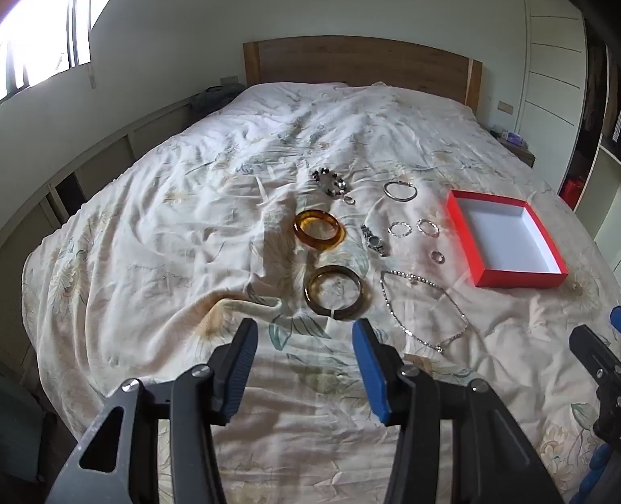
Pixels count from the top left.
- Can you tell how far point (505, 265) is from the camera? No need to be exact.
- 13 inches
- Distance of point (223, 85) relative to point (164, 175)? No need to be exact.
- 68 inches
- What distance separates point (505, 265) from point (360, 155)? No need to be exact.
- 17 inches
